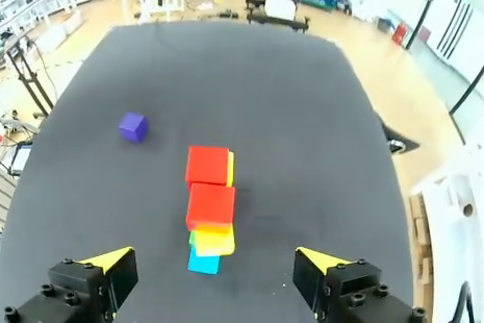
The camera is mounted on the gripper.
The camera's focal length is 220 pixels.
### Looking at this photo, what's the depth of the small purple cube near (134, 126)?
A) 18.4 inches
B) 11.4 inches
B

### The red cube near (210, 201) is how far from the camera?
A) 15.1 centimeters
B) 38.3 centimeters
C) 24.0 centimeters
A

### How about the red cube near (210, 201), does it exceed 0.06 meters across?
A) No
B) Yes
A

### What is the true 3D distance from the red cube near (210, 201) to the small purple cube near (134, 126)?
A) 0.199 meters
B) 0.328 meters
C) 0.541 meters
A

